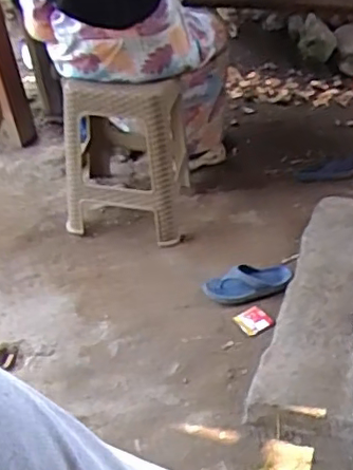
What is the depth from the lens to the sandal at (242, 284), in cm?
179.3
